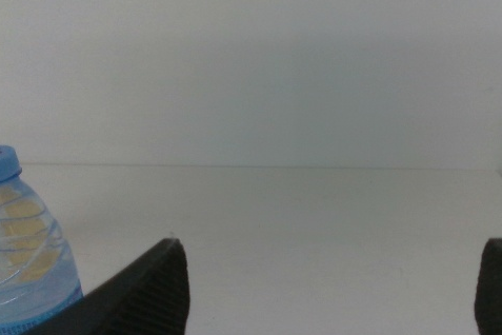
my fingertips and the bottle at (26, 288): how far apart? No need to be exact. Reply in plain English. Roughly 24 cm.
